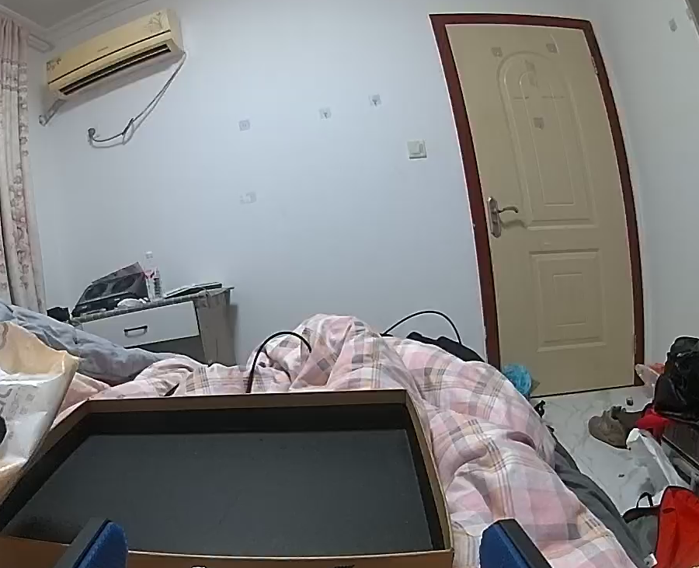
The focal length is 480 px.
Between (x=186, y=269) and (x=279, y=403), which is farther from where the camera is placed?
(x=186, y=269)

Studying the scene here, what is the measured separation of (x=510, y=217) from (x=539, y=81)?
763 mm

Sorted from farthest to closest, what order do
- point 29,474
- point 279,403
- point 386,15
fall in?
point 386,15 → point 279,403 → point 29,474

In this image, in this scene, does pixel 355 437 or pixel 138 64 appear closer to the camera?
pixel 355 437

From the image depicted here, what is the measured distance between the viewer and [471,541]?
0.274 metres

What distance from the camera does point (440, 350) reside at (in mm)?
749

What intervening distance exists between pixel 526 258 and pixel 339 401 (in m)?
2.048

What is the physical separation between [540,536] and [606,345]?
2274mm

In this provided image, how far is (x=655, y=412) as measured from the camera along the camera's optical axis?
3.801 feet

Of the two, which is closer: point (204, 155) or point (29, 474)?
point (29, 474)

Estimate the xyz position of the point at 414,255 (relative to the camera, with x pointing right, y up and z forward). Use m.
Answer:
(0.307, 0.142, 2.276)

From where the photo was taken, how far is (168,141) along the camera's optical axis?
89.46 inches

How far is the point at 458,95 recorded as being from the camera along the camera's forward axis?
2.214 metres

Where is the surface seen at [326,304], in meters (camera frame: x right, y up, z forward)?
(-0.109, -0.100, 2.298)

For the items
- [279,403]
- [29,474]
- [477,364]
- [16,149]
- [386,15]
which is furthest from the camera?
[386,15]

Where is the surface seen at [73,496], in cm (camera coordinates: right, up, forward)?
(-21.2, -15.4, 29.5)

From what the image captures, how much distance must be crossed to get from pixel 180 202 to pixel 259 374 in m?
1.832

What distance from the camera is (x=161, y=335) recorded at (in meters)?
1.884

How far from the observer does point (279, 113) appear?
225.6 centimetres

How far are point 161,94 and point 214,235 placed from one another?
0.847m

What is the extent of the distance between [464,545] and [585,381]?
7.634ft

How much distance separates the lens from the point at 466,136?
2226 millimetres

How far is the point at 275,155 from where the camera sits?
2268 mm
